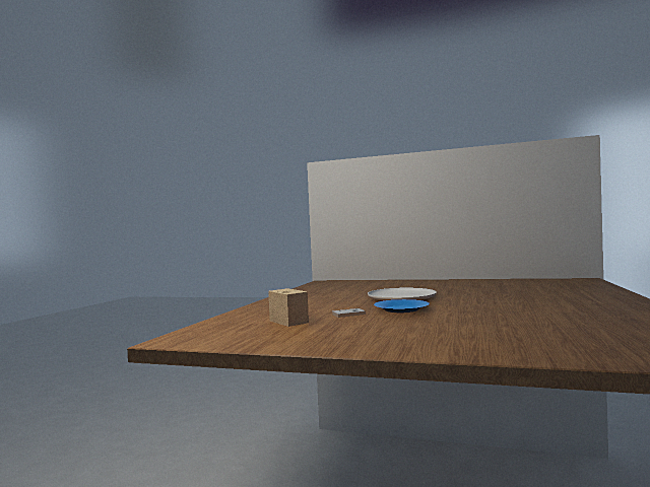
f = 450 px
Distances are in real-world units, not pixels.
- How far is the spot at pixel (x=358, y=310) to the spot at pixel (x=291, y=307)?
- 187mm
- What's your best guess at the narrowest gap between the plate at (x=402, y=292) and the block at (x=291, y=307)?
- 291mm
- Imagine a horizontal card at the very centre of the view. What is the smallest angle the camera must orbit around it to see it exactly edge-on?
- 2°
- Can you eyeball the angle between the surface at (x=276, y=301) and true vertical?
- 0°
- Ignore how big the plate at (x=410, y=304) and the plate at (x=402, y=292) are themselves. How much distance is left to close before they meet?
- 18mm
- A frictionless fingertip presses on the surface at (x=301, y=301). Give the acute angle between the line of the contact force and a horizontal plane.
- 0°
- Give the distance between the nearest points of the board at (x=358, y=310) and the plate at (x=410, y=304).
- 36mm
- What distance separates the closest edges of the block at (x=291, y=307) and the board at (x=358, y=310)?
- 85mm
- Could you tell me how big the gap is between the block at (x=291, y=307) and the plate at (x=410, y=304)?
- 191mm
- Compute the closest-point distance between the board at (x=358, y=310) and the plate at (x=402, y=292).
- 136mm
